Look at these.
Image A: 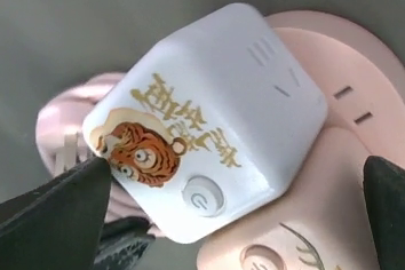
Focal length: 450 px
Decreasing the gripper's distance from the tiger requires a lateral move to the left.
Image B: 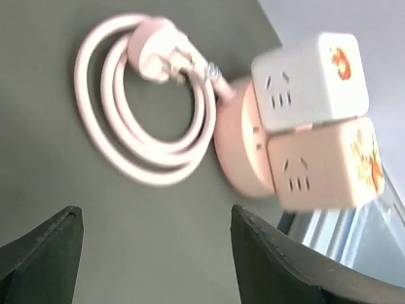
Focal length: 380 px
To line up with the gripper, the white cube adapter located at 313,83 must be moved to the left in this image.
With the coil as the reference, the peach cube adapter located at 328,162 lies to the right in the picture.
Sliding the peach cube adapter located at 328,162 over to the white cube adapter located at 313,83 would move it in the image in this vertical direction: up.
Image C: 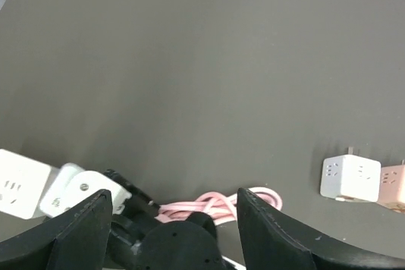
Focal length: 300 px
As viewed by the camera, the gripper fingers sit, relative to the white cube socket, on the left.
